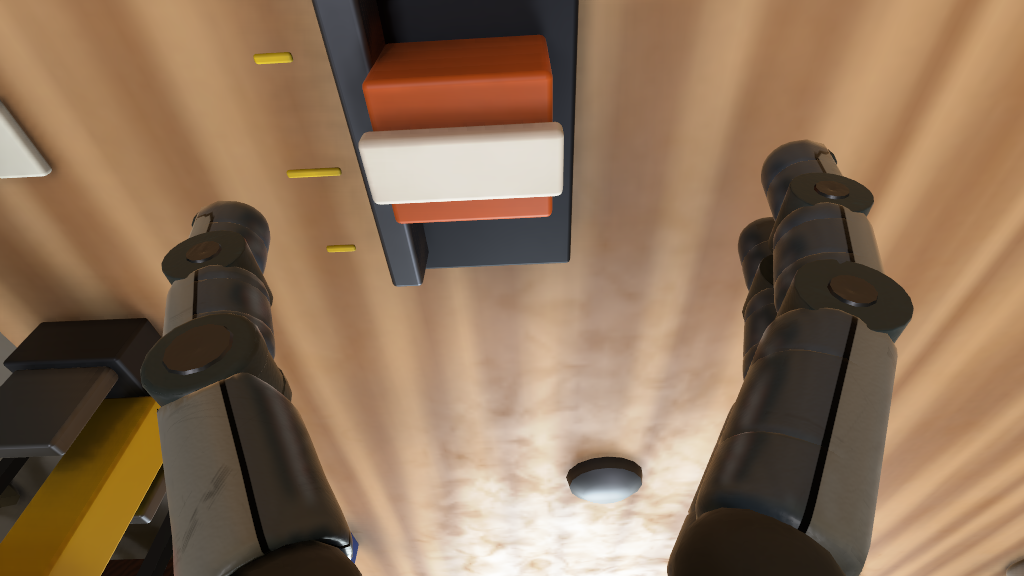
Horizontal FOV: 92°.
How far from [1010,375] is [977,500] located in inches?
7.61

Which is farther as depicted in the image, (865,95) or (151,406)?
(151,406)

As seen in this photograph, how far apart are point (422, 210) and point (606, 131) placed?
0.293 ft

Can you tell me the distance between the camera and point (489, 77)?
0.129 metres

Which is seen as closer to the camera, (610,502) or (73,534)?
(73,534)

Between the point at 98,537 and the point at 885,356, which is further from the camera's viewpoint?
the point at 98,537

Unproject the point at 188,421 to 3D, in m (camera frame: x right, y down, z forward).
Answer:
(-0.044, 0.018, 0.068)

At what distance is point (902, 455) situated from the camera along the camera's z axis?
1.230ft

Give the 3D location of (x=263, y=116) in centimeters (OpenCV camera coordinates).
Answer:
(-9.8, -6.7, 19.6)

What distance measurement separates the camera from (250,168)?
0.694 feet

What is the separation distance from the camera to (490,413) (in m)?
0.335

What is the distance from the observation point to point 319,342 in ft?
0.939

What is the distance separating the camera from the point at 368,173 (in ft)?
0.452

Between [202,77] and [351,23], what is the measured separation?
0.304 feet

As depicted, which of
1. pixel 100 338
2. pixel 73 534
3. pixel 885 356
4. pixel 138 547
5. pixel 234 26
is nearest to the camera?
pixel 885 356

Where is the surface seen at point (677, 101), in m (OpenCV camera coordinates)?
(0.064, -0.072, 0.193)

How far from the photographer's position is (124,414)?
0.854 ft

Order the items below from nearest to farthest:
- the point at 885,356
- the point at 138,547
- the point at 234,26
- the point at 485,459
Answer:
the point at 885,356, the point at 234,26, the point at 485,459, the point at 138,547

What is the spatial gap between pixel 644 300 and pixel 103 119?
0.825ft

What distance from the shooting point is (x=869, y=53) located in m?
0.182

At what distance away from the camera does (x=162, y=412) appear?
0.238 ft

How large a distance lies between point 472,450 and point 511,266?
0.584 feet

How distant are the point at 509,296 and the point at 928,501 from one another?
43.2cm
